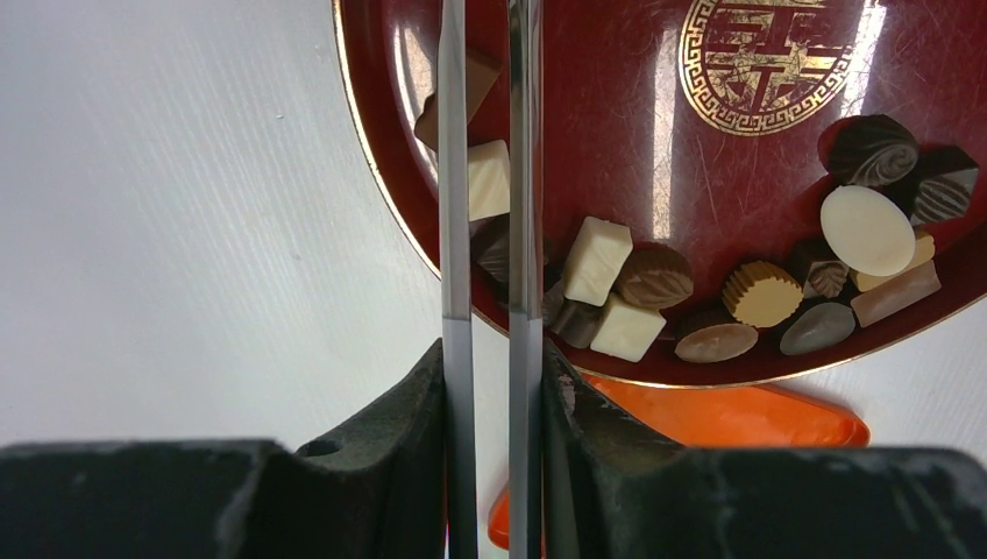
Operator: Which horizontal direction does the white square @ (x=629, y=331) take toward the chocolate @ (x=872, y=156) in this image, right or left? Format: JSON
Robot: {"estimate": "right"}
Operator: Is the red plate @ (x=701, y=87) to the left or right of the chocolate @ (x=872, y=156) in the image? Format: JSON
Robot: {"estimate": "left"}
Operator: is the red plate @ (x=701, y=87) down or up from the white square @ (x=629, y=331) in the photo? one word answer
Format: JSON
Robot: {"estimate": "up"}
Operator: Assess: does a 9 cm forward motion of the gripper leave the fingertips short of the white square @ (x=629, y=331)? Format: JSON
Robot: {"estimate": false}
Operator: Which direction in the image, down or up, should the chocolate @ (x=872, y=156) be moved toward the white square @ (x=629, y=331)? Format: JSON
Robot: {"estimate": "down"}
